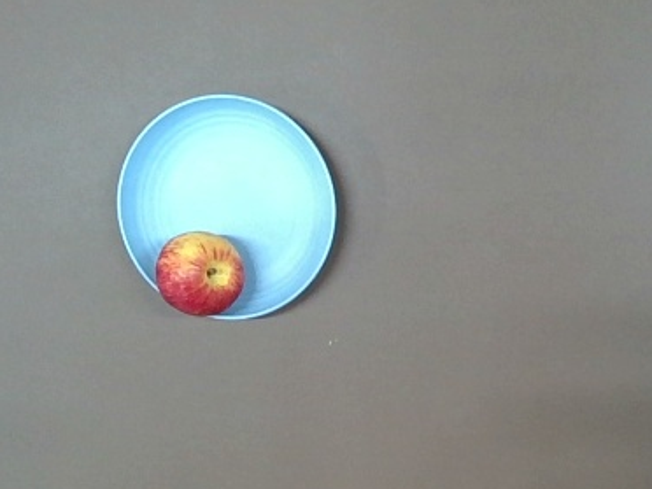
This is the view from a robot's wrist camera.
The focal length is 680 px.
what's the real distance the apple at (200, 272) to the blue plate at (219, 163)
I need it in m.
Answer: 0.108
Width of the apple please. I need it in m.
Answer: 0.074
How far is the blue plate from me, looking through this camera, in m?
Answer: 0.619
